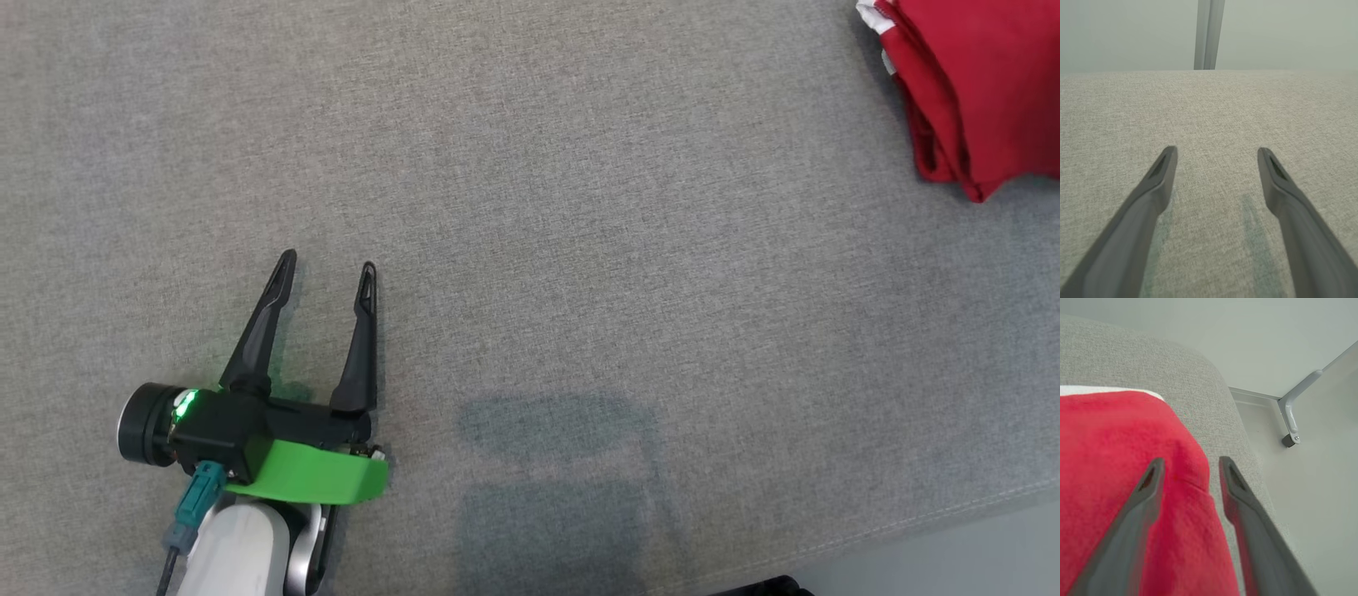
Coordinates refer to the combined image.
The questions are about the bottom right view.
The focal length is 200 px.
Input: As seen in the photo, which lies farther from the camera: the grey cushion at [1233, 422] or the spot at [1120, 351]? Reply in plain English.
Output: Checking the grey cushion at [1233, 422] against the spot at [1120, 351], the farther from the camera turns out to be the grey cushion at [1233, 422].
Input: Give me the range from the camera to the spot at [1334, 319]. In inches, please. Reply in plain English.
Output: Relative to the camera, the spot at [1334, 319] sits at a depth of 26.0 inches.
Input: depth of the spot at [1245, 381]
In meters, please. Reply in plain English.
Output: In camera coordinates, the spot at [1245, 381] has a depth of 0.789 meters.
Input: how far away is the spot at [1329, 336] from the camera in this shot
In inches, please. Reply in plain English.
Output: Along the camera's viewing axis, the spot at [1329, 336] is 28.4 inches out.
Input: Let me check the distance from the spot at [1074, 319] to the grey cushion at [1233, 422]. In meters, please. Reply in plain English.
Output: The distance separating the spot at [1074, 319] and the grey cushion at [1233, 422] is roughly 0.205 meters.
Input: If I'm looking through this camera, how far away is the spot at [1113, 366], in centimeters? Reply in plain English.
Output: Looking through the camera, the spot at [1113, 366] is about 18.4 centimeters away.
